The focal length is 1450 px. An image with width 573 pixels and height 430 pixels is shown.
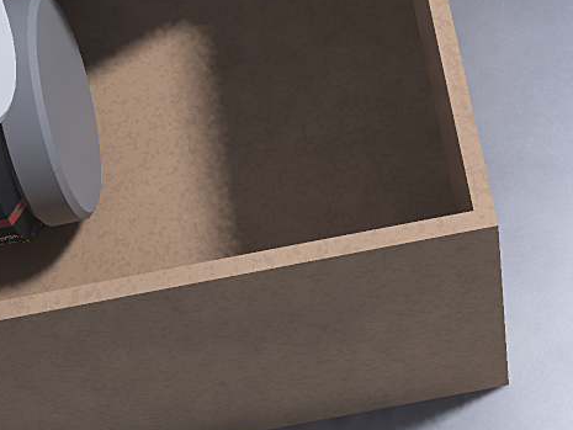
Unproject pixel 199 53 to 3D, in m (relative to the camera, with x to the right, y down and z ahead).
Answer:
(-0.031, -0.057, 0.513)

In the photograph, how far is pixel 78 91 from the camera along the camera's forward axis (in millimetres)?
479

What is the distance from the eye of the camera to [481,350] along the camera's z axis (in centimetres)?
41.6

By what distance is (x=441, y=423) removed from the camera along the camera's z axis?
0.45 m

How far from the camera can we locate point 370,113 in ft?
1.61

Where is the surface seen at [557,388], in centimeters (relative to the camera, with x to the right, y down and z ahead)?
(8.3, 5.3, 44.4)

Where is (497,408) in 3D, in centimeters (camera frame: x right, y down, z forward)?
(6.5, 5.9, 44.5)

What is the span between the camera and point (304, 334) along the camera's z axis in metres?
0.39

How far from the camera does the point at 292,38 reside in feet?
1.67

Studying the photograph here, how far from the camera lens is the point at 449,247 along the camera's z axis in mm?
347

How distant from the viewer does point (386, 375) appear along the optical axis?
1.390 ft

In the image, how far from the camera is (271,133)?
0.49m
